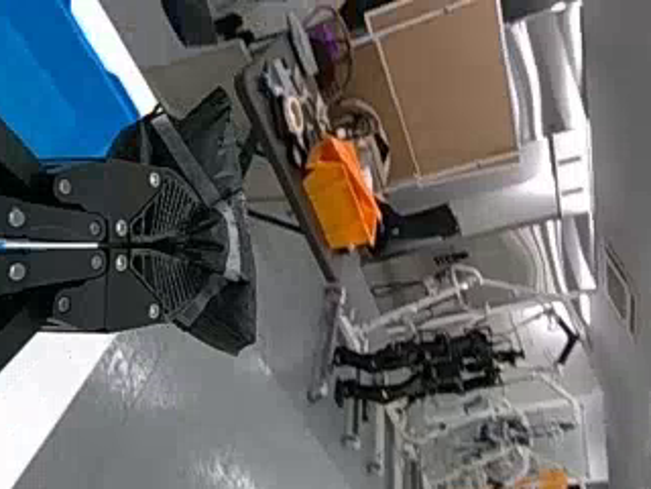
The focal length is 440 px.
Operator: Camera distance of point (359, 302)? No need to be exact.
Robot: 430 centimeters.
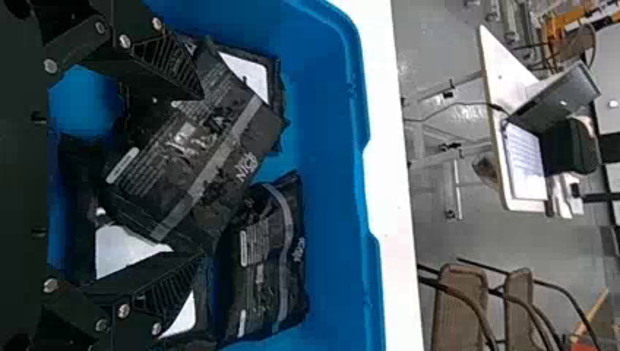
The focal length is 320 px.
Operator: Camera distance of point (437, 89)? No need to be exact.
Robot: 120 centimeters.
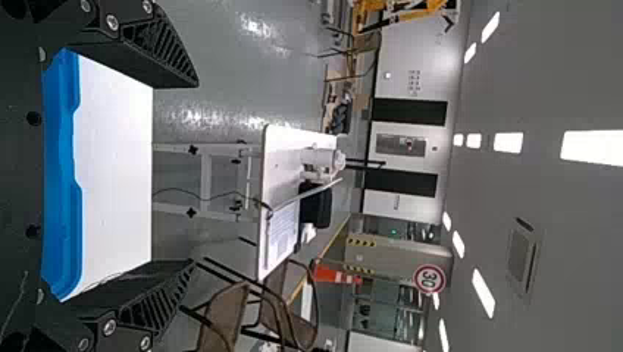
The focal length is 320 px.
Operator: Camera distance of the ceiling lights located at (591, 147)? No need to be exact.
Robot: 262 centimeters.
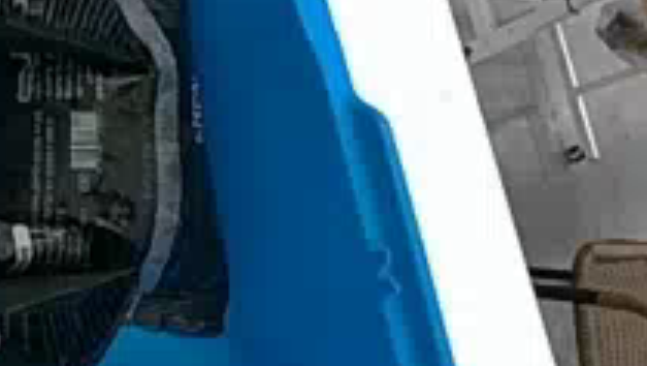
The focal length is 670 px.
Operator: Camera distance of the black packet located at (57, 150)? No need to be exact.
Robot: 18 centimeters.
